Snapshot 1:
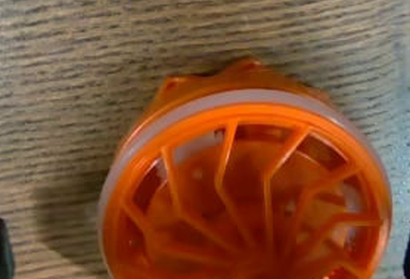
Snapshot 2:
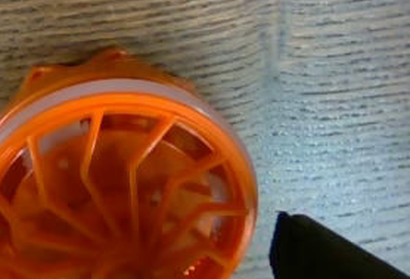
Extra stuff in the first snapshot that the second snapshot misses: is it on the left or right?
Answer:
left
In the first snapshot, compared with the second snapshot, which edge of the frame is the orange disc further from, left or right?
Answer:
left
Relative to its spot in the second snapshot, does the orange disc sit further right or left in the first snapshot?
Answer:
right
